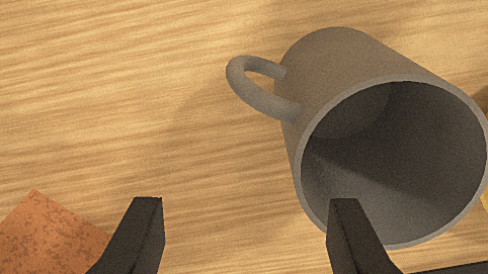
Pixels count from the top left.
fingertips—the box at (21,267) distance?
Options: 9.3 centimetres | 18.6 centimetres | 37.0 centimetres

18.6 centimetres

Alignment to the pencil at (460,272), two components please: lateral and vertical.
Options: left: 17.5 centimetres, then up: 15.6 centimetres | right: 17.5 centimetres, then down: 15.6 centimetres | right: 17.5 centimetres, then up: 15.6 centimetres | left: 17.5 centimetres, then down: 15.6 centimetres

right: 17.5 centimetres, then down: 15.6 centimetres

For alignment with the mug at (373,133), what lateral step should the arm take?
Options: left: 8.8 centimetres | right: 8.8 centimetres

right: 8.8 centimetres

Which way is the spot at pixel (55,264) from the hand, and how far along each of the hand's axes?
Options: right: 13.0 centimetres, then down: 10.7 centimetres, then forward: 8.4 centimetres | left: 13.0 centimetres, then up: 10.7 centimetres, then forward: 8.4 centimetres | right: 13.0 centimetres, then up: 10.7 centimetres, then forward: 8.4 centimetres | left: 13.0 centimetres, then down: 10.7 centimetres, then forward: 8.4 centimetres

left: 13.0 centimetres, then down: 10.7 centimetres, then forward: 8.4 centimetres

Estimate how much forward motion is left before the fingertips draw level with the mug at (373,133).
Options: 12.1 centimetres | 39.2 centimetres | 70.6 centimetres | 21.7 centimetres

12.1 centimetres

